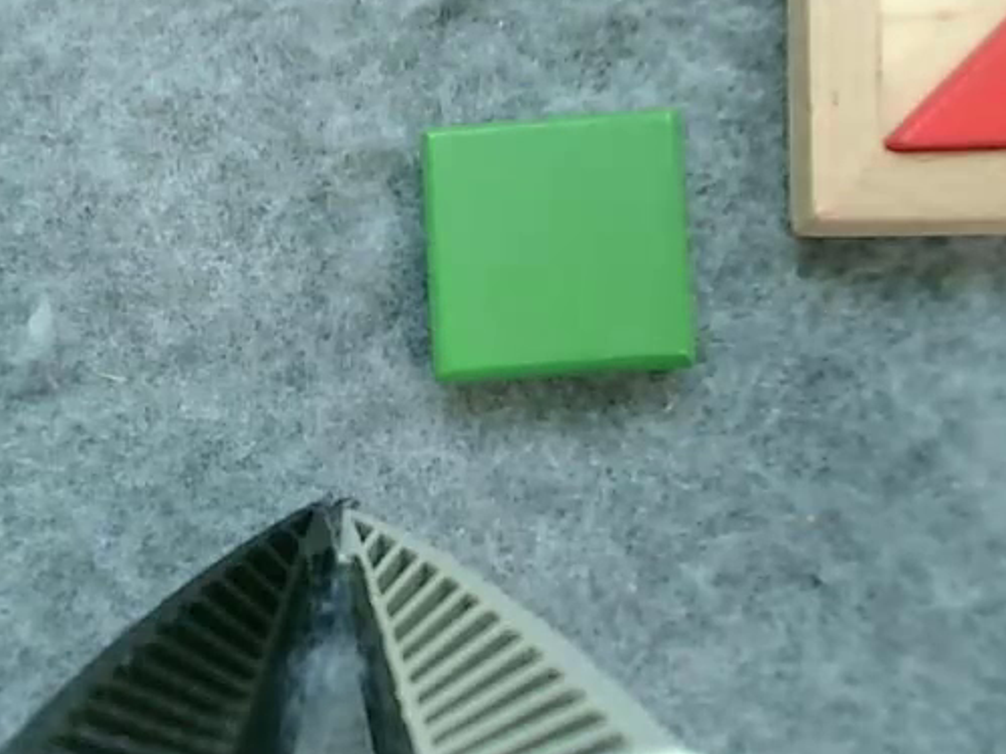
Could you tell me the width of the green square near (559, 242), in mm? 34
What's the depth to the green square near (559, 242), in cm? 12.2
